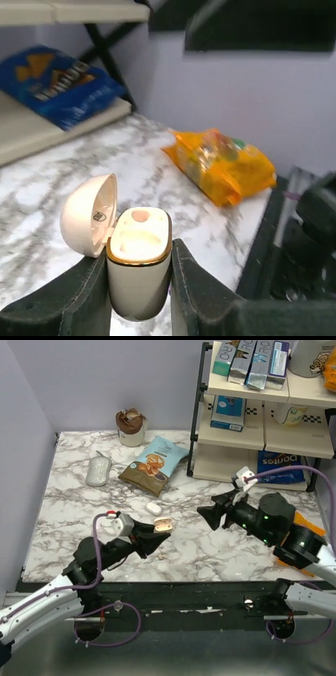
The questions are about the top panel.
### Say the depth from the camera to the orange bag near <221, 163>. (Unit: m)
0.578 metres

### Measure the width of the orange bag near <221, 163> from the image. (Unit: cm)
11.7 centimetres

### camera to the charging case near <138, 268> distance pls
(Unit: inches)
4.1 inches

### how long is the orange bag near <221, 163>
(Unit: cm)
16.7 centimetres

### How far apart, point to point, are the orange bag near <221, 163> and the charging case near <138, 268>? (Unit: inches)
19.6 inches

